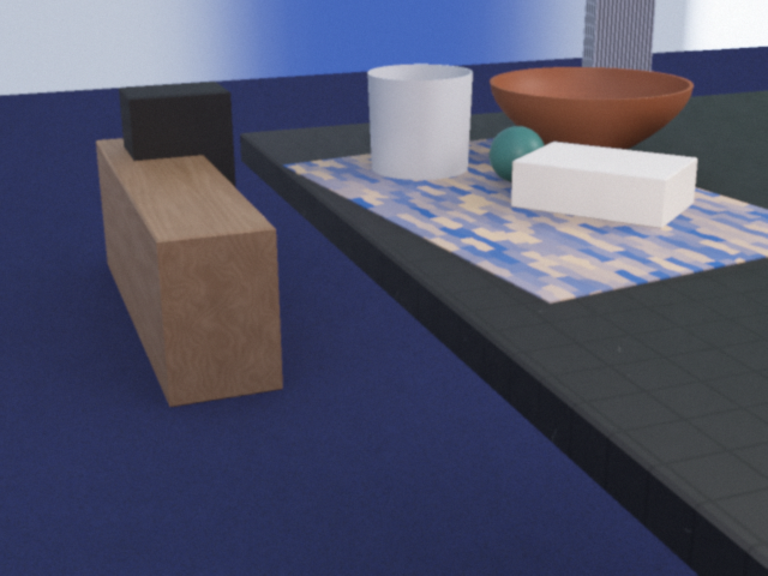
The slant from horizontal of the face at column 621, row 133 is 44 deg.
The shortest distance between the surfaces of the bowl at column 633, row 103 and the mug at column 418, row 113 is 3.7 cm.
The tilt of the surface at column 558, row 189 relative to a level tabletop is 90 deg.
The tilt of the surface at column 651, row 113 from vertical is 28 deg.
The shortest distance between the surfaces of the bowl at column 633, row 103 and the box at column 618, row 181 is 5.5 cm.
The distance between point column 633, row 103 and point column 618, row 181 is 15.3 cm.
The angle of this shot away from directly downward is 70 deg.
